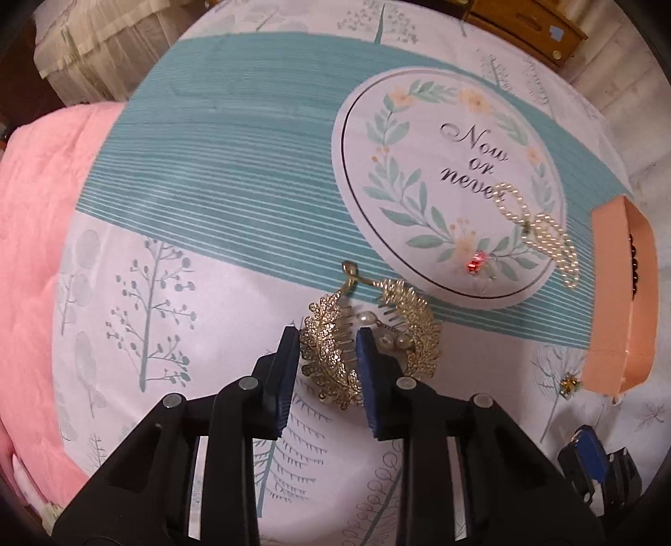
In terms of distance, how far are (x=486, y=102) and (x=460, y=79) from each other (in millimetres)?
33

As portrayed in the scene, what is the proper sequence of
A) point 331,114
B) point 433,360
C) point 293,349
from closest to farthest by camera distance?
point 293,349 → point 433,360 → point 331,114

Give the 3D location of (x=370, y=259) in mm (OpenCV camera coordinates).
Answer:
(24, -3, 144)

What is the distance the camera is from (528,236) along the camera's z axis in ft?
0.477

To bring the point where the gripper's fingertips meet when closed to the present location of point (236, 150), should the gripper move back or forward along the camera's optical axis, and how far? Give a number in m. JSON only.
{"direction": "forward", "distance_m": 0.026}

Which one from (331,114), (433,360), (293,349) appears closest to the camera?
(293,349)

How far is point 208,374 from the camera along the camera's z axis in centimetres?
13.4

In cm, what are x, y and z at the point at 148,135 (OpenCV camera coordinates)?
(-15.7, -11.1, 16.2)

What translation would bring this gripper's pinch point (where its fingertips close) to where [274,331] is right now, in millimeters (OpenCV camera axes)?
(-30, 2, 8)

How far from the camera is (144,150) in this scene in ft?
0.523

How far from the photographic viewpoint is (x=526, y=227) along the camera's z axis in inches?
5.76

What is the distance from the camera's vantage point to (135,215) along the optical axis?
0.493 feet

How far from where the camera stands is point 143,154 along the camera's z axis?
0.159m

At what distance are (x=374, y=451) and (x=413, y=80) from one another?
10.80 inches

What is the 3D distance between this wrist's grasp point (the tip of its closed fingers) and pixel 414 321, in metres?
0.046

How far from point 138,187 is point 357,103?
0.179 meters

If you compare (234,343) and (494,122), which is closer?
(234,343)

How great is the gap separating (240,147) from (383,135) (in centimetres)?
9.8

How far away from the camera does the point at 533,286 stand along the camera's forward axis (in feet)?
0.460

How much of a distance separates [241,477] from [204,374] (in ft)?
0.362

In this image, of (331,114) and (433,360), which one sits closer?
(433,360)

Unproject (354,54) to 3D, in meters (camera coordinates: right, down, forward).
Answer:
(0.023, -0.185, 0.171)

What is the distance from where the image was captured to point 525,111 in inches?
6.50

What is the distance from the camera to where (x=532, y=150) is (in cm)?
15.7

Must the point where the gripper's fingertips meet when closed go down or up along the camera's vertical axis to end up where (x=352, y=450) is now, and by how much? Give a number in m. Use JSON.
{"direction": "down", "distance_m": 0.078}

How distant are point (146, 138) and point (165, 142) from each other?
1.13 inches

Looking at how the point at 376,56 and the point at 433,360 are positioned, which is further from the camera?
the point at 376,56
